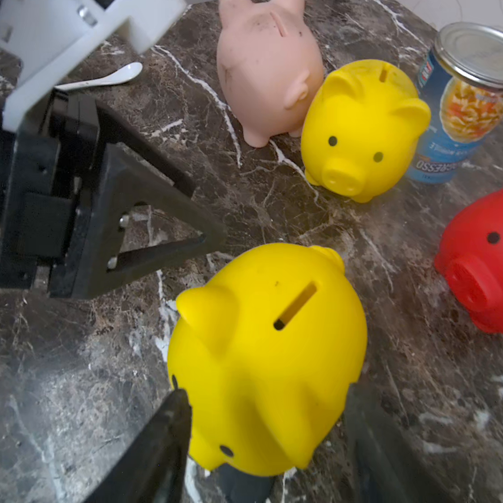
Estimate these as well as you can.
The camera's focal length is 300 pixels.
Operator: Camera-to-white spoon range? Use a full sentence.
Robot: The range from the camera to the white spoon is 0.355 metres.
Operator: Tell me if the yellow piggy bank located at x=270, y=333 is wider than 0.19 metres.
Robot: No.
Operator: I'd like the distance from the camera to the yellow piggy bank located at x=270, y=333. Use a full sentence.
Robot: The yellow piggy bank located at x=270, y=333 appears at a camera distance of 0.129 metres.
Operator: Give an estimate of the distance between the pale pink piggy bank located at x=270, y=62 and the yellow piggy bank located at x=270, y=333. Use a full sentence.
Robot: A string stretched from the pale pink piggy bank located at x=270, y=62 to the yellow piggy bank located at x=270, y=333 would measure 0.217 metres.
